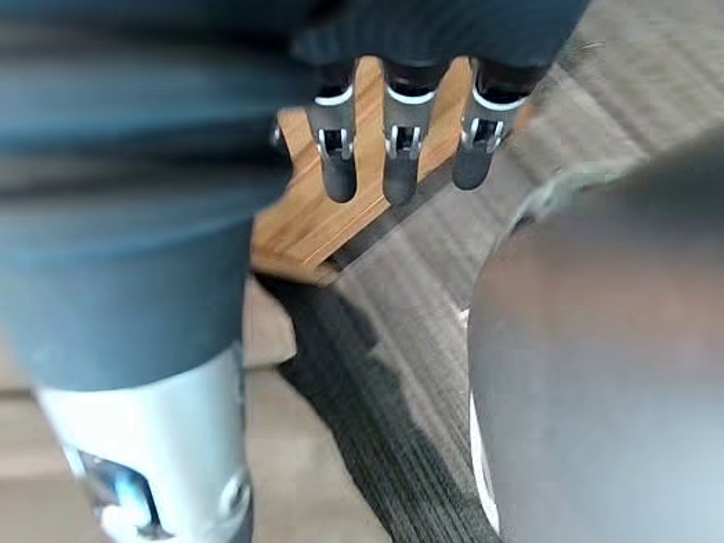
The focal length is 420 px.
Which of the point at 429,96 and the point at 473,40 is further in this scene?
the point at 429,96

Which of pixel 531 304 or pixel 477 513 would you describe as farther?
pixel 477 513

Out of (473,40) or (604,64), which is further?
(604,64)

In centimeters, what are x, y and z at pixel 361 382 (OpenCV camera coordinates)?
(-0.1, 17.0, 63.0)

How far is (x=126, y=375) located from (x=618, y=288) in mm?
95

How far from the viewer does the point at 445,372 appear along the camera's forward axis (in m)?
0.590

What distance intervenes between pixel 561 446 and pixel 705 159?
0.226 ft

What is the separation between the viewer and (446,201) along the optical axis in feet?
2.161

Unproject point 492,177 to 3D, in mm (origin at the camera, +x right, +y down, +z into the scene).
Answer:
(199, -142, 640)

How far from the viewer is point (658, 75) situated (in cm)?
57.3

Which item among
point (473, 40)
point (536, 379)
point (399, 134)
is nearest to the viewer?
point (473, 40)

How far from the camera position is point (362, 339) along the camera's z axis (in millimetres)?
649

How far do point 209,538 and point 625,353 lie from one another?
0.092 m

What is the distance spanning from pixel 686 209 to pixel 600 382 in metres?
0.038

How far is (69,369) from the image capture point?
62 millimetres

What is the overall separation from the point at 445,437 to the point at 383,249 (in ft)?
0.988

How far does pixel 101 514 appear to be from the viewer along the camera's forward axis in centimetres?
7.6

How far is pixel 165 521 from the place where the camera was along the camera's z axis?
7.6 cm

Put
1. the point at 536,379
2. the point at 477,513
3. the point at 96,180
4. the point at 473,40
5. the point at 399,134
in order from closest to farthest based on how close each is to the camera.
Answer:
1. the point at 96,180
2. the point at 473,40
3. the point at 536,379
4. the point at 399,134
5. the point at 477,513

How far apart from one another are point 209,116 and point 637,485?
0.093m

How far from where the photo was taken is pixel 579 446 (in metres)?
0.088

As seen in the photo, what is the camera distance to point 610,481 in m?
0.080

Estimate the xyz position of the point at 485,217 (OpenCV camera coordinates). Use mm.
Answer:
(186, -80, 627)
